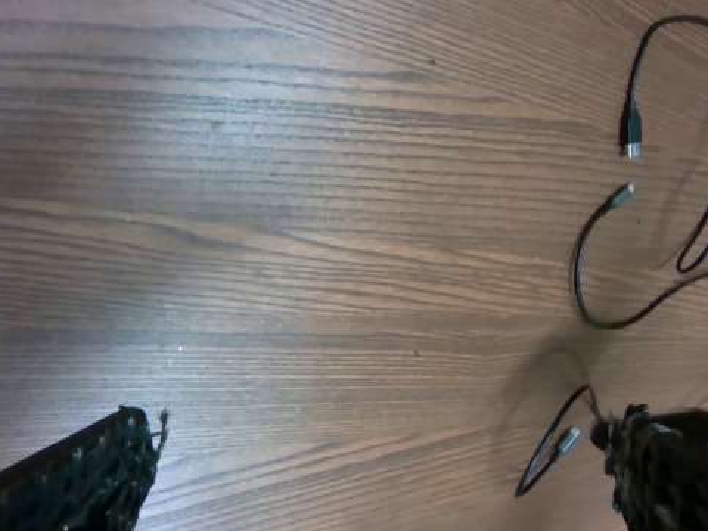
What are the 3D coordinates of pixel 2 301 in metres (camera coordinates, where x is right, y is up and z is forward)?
(-0.193, -0.020, 0.277)

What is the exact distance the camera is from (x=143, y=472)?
0.097 meters

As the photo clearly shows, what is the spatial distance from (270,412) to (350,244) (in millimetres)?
135

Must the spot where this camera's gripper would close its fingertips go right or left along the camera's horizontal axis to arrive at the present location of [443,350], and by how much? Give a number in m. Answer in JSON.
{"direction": "right", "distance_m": 0.069}

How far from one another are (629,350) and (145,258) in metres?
0.468

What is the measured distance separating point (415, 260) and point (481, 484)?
0.247m

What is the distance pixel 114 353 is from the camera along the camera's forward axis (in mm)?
305

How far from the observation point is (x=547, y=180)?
0.392m

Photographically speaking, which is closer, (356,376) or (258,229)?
(258,229)

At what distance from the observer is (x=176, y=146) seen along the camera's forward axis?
0.287 m

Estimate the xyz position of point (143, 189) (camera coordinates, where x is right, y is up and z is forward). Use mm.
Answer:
(-121, 44, 287)

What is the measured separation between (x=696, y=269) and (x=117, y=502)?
1.924ft

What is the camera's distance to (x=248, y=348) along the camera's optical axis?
0.335 meters

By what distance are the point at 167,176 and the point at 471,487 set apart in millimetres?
380

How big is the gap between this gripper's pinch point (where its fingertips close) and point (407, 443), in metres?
0.336

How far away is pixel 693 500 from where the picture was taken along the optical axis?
7.0 cm

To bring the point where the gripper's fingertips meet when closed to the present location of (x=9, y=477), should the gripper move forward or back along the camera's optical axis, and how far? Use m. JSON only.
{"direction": "back", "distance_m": 0.026}

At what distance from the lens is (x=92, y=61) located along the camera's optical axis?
0.263m

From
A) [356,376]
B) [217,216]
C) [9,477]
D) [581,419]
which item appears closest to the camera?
[9,477]

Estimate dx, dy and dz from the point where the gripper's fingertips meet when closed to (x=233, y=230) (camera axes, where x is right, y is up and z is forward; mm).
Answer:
(-82, 56, 216)

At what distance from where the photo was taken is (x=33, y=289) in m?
0.280

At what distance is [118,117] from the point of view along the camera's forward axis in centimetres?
27.4

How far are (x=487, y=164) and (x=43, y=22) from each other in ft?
0.945

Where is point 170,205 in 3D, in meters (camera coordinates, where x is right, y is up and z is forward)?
(-0.109, 0.036, 0.295)

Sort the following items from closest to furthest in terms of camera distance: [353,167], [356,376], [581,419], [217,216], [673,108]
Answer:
[217,216]
[353,167]
[356,376]
[673,108]
[581,419]

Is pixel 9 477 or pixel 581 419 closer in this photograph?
pixel 9 477
